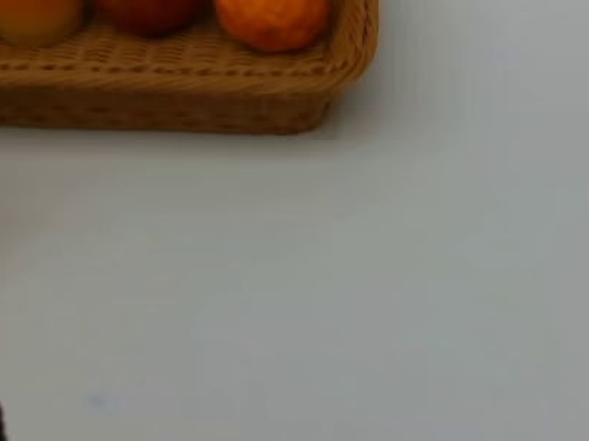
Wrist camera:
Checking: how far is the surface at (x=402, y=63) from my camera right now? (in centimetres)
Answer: 61.1 centimetres
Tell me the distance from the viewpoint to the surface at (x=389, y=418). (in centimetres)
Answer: 43.0 centimetres
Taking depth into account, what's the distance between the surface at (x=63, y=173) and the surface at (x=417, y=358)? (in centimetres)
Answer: 24.4 centimetres
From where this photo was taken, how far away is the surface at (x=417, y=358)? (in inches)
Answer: 17.8 inches
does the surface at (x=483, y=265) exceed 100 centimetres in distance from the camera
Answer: No
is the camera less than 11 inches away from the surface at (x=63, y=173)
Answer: No
